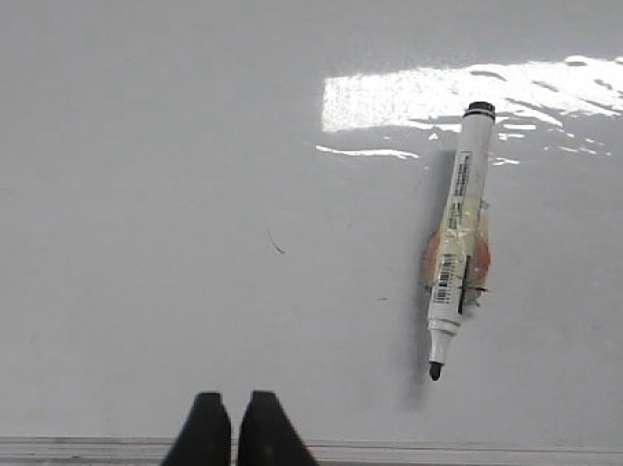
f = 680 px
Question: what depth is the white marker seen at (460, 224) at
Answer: About 31.6cm

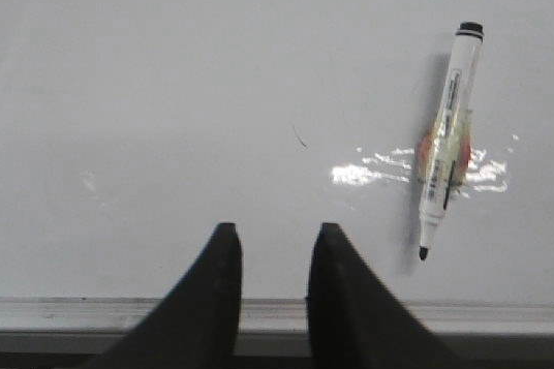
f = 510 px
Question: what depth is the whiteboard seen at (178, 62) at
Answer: About 32.4cm

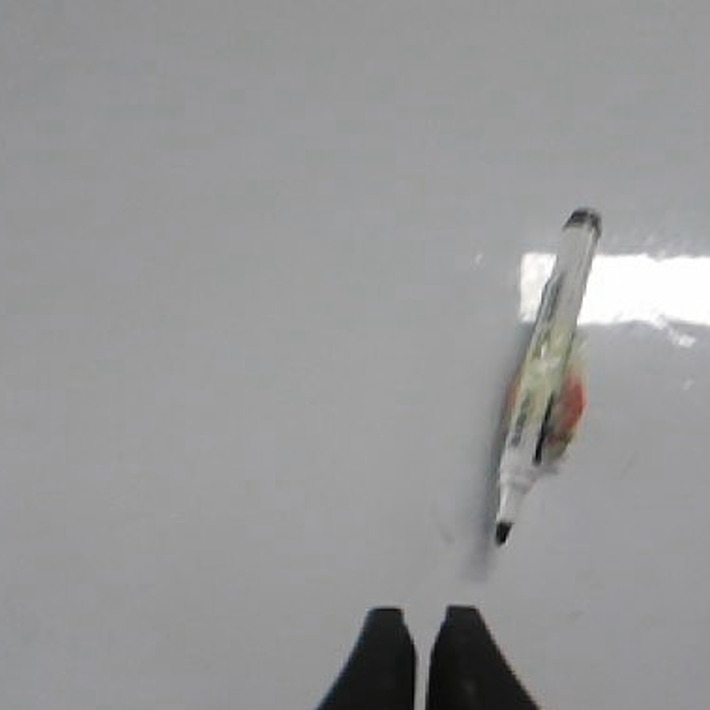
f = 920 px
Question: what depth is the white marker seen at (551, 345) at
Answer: About 36.3cm

